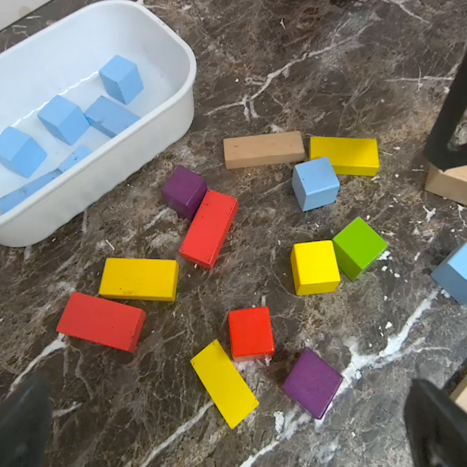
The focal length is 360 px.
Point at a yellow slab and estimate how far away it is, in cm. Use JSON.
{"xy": [230, 393], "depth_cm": 24.6}
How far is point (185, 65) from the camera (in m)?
0.34
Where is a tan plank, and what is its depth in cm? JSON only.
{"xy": [276, 148], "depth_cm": 33.5}
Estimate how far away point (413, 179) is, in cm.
32.7
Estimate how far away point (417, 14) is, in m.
0.43
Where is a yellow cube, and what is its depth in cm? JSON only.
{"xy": [315, 265], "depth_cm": 26.5}
